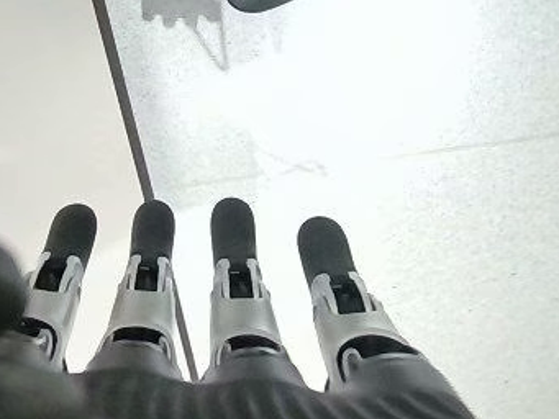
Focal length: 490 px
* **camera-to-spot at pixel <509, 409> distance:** 63.8 centimetres
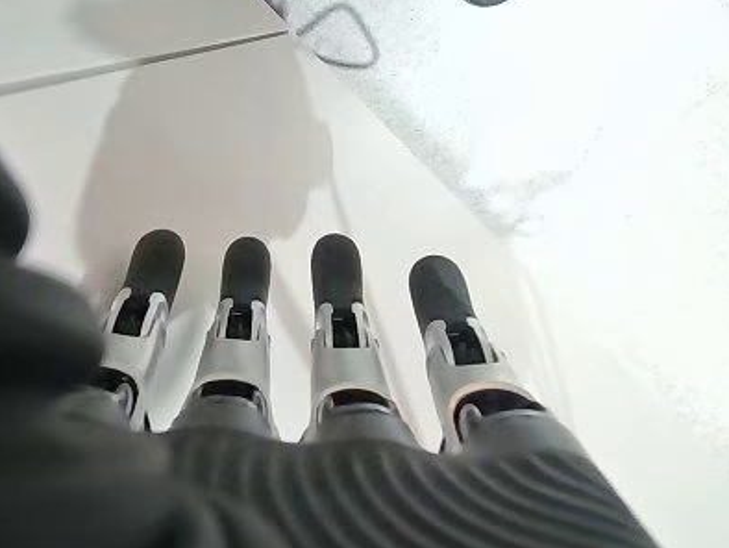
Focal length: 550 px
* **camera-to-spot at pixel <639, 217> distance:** 53.5 centimetres
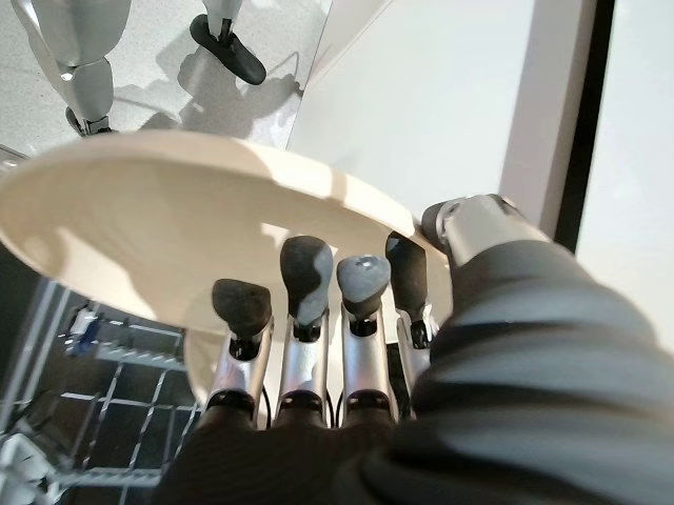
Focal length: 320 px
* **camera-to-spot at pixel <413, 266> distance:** 10.8 centimetres
